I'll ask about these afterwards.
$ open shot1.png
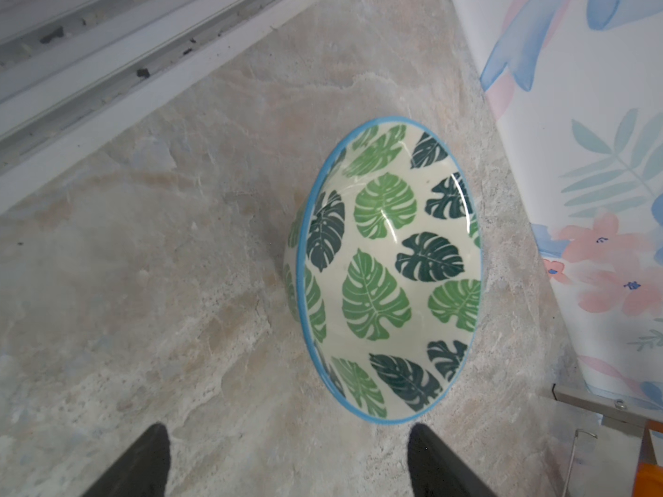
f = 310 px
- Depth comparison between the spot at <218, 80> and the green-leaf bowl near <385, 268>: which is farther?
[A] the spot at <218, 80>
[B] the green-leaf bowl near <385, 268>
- B
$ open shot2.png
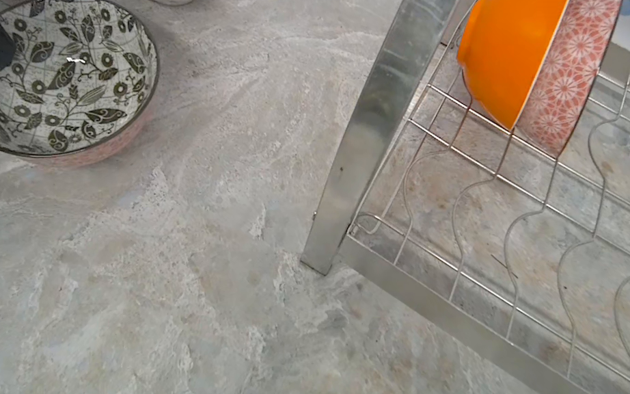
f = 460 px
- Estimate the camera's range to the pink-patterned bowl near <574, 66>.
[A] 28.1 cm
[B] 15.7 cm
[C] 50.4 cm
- A
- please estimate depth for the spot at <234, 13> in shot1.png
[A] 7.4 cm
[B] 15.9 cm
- B
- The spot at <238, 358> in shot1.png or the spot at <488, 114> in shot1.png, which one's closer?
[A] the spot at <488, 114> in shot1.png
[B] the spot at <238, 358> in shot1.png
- B
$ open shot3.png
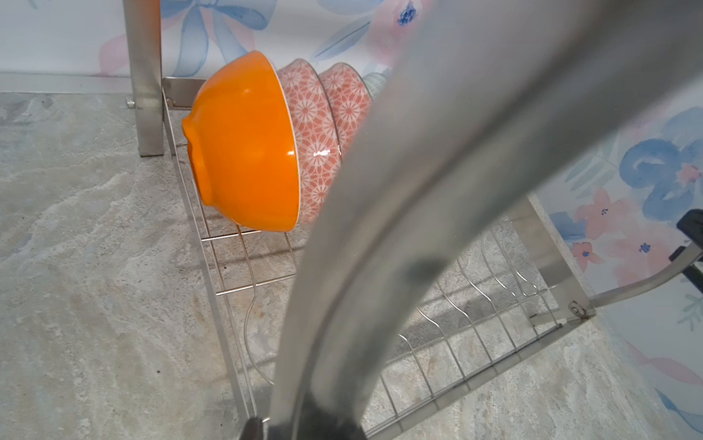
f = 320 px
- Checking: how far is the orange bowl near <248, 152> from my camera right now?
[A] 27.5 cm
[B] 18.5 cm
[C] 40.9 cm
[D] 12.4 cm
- B
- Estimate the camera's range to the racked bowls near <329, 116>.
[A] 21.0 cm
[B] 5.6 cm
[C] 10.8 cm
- A
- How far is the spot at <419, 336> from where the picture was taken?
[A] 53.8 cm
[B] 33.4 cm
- B
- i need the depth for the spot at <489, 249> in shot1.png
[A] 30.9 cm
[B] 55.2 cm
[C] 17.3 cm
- A
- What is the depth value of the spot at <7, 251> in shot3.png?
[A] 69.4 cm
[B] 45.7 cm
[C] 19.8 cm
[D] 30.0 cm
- C
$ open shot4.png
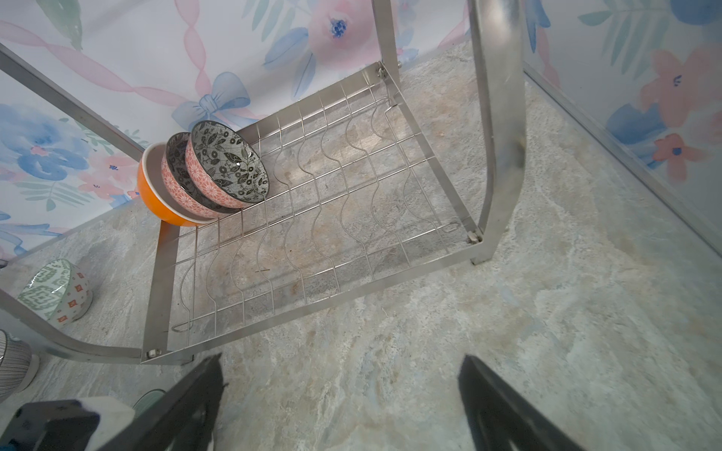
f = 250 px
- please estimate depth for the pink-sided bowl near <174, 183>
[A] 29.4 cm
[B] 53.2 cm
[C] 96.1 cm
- A
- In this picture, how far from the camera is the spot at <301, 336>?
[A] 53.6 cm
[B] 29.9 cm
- B
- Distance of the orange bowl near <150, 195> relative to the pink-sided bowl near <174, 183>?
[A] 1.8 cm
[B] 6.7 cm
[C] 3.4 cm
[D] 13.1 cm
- C
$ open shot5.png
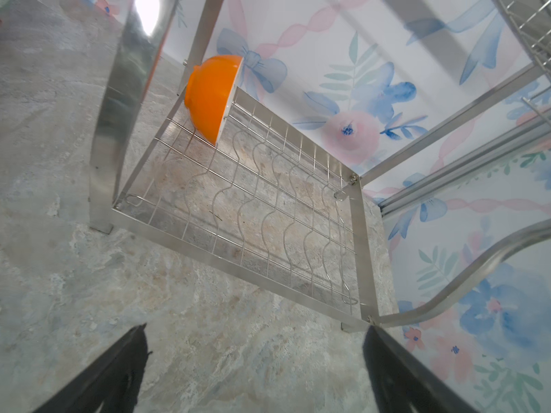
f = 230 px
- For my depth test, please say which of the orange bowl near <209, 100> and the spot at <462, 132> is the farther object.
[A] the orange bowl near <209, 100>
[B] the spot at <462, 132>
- B
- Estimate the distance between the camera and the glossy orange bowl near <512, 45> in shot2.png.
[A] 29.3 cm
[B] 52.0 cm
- A
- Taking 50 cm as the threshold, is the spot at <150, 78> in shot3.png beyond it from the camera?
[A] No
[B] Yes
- A
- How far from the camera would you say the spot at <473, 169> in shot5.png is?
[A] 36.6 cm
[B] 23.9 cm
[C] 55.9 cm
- C
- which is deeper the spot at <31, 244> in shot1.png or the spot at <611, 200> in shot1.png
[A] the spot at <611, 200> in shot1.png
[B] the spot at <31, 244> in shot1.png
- A
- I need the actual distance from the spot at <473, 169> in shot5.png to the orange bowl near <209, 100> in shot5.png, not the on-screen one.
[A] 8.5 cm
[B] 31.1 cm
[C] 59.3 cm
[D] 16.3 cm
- C
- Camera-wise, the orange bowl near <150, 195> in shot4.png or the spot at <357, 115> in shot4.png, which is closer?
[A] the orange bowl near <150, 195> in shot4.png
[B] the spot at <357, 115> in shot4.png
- A
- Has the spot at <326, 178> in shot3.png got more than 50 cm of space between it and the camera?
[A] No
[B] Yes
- A
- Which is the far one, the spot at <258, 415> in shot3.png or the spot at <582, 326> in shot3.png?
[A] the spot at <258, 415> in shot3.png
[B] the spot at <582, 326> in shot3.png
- B
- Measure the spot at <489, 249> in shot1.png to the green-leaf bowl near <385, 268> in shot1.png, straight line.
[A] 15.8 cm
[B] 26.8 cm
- A
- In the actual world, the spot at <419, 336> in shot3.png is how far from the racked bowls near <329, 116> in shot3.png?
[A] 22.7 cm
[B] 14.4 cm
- A
